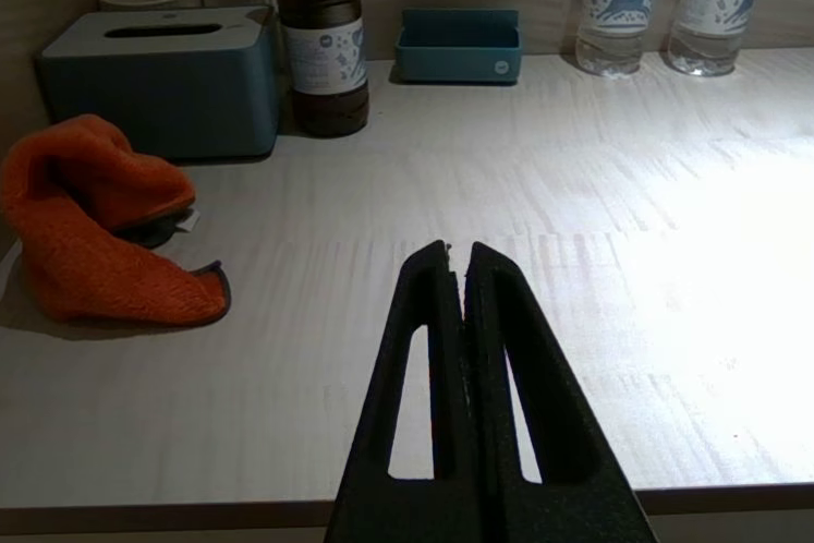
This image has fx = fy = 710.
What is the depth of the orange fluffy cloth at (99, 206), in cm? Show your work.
Actual size ≈ 12.0 cm
Edges: (69, 119), (140, 320)
Size in pixels = √((140 − 69)² + (320 − 119)²) = 213 px
Distance = focal length × actual size / size in pixels = 710 × 12.0 / 213 = 40.0 cm
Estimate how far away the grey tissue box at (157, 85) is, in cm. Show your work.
Actual size ≈ 16.9 cm
Edges: (42, 89), (274, 82)
Size in pixels = √((274 − 42)² + (89 − 82)²) = 232 px
Distance = focal length × actual size / size in pixels = 710 × 16.9 / 232 = 51.7 cm
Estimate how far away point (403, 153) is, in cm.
56.3
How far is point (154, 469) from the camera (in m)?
0.327
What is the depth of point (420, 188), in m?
0.519
